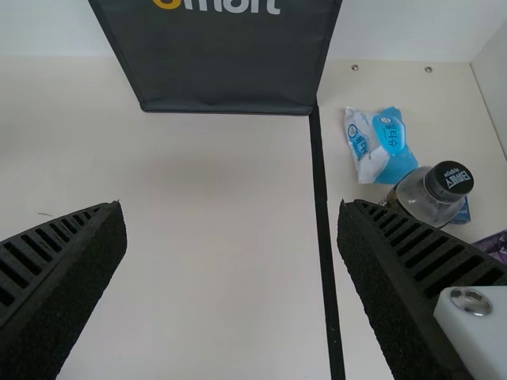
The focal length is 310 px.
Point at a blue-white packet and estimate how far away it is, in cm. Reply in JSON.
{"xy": [384, 158], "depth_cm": 44.0}
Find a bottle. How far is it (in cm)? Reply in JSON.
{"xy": [430, 194], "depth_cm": 31.8}
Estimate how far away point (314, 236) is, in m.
0.450
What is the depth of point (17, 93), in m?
0.551
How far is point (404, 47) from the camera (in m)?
0.571
